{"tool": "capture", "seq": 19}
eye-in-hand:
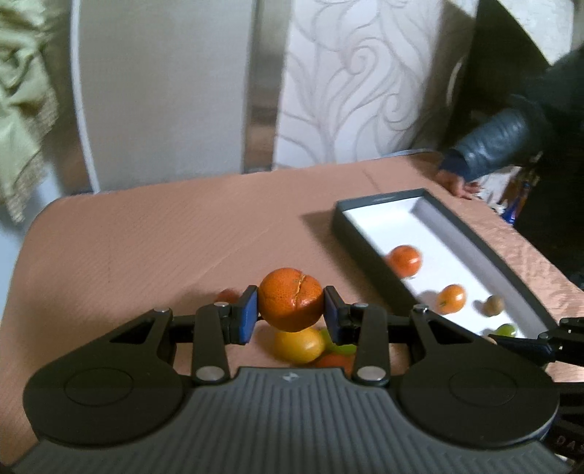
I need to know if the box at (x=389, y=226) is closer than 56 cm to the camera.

yes

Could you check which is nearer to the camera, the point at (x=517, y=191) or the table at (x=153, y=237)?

table at (x=153, y=237)

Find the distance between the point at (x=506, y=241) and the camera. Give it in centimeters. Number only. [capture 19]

38.9

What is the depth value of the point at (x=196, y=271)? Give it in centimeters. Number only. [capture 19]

26.5

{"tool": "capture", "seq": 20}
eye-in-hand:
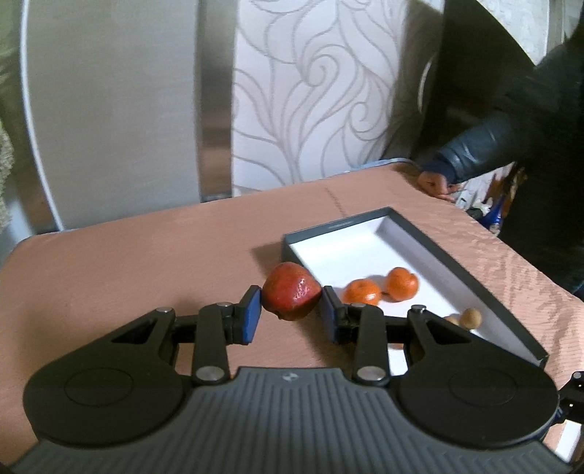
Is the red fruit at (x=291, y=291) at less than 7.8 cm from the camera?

no

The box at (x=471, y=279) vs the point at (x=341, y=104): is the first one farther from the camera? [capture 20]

no

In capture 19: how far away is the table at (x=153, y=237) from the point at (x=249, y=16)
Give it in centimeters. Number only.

35.0

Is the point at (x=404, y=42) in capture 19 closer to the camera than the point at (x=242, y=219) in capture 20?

no

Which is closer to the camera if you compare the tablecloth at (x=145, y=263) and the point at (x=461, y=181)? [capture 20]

tablecloth at (x=145, y=263)

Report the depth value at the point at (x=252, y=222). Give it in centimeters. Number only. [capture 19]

33.5

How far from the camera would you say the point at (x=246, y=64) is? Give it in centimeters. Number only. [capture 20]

41.4

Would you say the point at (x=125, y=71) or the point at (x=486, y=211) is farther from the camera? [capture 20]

point at (x=486, y=211)

